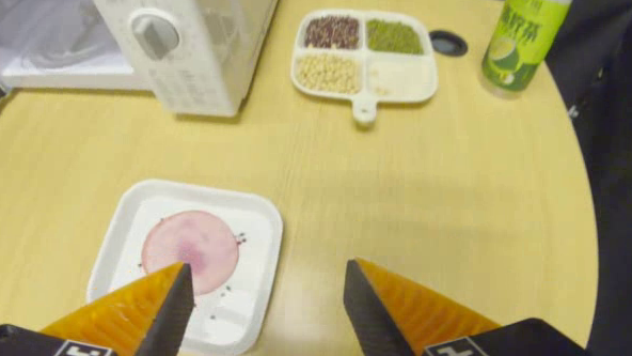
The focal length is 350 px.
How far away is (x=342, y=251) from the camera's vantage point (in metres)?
0.29

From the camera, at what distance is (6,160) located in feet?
1.05

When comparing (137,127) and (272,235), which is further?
(137,127)

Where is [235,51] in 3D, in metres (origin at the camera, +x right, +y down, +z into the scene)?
(-0.075, -0.137, 0.301)

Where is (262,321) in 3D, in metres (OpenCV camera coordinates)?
(-0.039, 0.135, 0.258)

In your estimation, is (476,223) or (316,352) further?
(476,223)

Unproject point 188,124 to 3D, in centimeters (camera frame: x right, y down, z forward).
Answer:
(-13.9, -6.5, 35.1)

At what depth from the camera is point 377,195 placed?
12.48 inches

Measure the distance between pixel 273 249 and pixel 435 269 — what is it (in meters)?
0.14

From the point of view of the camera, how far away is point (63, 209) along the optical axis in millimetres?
293

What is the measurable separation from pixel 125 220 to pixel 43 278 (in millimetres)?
129

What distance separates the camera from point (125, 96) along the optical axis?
374 mm

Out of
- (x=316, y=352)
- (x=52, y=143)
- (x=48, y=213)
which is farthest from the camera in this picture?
(x=52, y=143)

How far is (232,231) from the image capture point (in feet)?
0.96

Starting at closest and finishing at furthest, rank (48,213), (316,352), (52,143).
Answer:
(316,352) < (48,213) < (52,143)

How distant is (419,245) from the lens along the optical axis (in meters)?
0.29

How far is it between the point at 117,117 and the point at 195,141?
12.0 cm

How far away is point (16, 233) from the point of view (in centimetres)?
27.4

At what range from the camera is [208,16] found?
23.2cm

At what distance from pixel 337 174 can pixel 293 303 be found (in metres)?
0.14

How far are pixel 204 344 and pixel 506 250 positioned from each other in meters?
0.28

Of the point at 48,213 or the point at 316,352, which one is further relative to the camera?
the point at 48,213

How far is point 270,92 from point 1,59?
0.43 m
